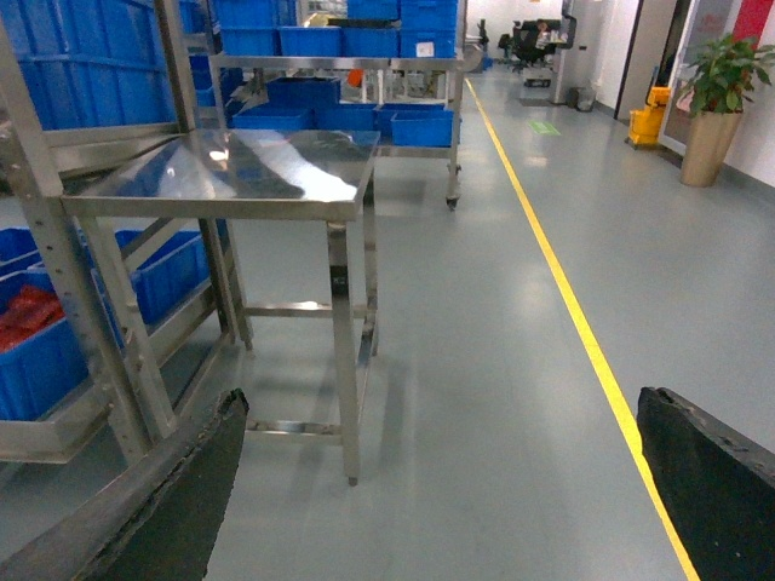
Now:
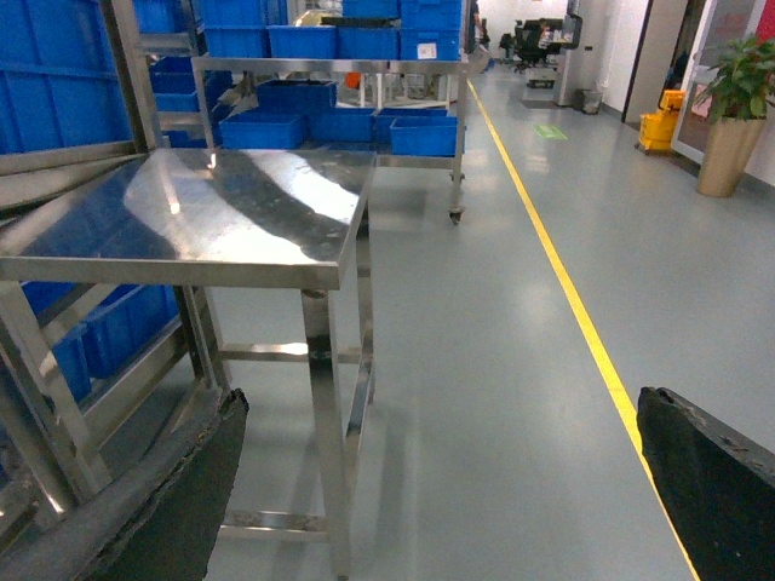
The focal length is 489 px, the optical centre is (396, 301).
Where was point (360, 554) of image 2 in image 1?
[367, 467]
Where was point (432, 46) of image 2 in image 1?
[430, 45]
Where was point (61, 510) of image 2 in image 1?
[128, 417]
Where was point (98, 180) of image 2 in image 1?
[154, 152]
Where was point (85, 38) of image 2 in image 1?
[140, 36]
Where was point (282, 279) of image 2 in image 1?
[310, 213]
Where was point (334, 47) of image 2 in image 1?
[339, 46]
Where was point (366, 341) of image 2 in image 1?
[371, 299]
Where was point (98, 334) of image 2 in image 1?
[147, 285]
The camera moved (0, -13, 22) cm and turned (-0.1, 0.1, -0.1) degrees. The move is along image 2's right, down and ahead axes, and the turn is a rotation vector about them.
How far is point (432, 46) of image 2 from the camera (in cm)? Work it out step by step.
Same point in image 1: (430, 45)
Lens distortion: small
With the camera's turn undone = (430, 45) rotated by (0.1, -0.1, 0.1) degrees = (430, 44)
Parallax in x = 430 - 432 = -2 px, too small to triangulate
Depth ≈ 258.7 cm
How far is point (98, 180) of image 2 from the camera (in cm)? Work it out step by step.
Same point in image 1: (154, 152)
Lens distortion: small
With the camera's turn undone = (154, 152) rotated by (0.1, -0.1, 0.1) degrees = (153, 151)
Parallax in x = 153 - 98 = 55 px
Pixels from centre = 153 - 396 = -243 px
Depth = (focal length · move right - pixels from centre · move ahead) / parallax = (489 · 0 - (-243) · 22) / 55 = (0 - (-5346)) / 55 = 5346 / 55 = 97.2 cm
